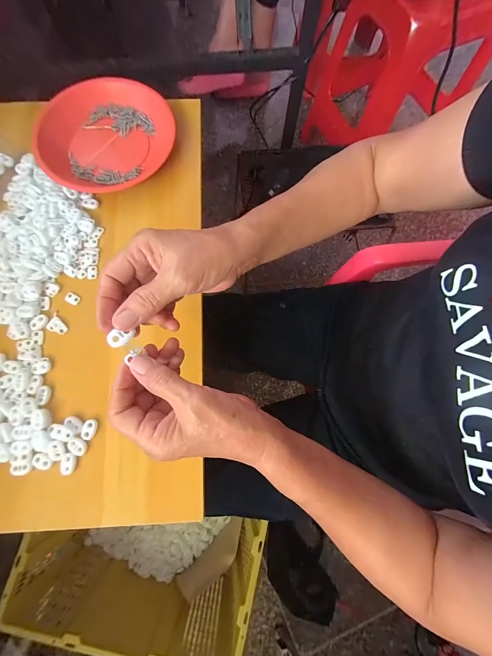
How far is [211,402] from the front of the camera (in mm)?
194

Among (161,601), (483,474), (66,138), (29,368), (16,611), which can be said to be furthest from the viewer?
(161,601)

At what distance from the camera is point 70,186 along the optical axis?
353 millimetres

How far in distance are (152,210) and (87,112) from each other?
0.199 meters

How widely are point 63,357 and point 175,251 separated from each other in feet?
0.763

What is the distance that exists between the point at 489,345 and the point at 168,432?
245 mm

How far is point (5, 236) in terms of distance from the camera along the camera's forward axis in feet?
1.135

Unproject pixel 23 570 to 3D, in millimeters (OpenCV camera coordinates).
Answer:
(-439, 479, 511)

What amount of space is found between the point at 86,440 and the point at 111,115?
0.470m

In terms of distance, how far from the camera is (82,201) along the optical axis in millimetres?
368

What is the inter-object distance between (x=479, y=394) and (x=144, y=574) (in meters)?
0.835

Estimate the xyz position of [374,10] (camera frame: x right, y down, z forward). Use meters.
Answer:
(0.317, -0.782, 0.639)

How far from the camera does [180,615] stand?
0.578 meters

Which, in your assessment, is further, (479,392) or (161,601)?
(161,601)

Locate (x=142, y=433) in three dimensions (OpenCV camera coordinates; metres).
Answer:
(-0.078, 0.080, 0.196)

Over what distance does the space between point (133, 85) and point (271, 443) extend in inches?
20.47

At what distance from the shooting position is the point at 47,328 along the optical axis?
328 mm

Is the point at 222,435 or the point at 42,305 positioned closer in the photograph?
the point at 222,435

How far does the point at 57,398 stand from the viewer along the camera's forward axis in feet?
1.016

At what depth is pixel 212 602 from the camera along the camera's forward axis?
0.620 metres

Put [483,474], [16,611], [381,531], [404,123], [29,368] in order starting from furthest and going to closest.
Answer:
[404,123] > [16,611] > [29,368] > [381,531] > [483,474]

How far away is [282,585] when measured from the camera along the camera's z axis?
65.6 cm

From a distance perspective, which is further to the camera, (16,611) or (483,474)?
(16,611)
